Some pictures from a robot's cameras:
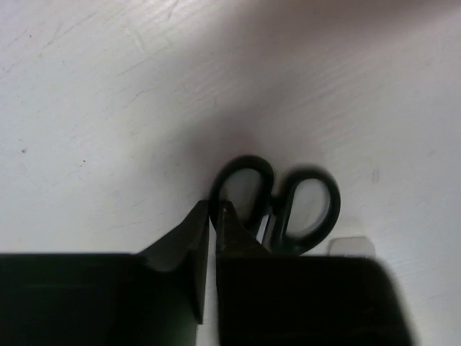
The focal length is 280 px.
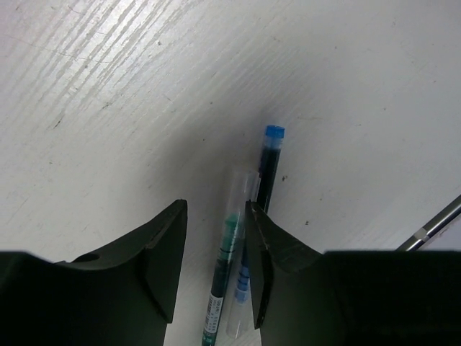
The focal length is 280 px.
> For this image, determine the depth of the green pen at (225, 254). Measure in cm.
around 16.9 cm
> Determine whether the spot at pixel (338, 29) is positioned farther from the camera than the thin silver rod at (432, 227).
no
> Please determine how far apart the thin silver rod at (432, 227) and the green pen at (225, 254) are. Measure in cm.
around 14.4 cm
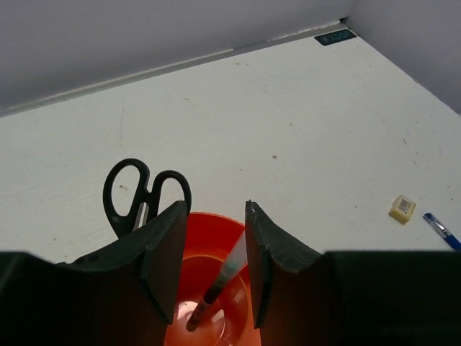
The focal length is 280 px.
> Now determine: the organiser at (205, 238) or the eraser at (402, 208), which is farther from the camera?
the eraser
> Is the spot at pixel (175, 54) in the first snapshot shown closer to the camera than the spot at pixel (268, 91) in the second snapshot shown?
yes
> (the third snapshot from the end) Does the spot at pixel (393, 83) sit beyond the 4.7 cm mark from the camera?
yes
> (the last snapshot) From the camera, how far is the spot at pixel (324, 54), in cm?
around 56.0 cm
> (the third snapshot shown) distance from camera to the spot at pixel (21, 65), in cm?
around 37.0 cm
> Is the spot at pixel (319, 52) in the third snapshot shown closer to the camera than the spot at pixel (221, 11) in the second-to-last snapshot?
no
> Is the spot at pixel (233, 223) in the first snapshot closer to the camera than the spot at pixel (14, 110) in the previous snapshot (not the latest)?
yes
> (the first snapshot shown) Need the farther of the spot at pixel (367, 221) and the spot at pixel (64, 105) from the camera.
the spot at pixel (367, 221)
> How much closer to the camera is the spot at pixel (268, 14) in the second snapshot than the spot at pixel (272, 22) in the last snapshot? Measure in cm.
42.6 cm
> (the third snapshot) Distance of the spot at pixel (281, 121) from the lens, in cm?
around 43.9 cm
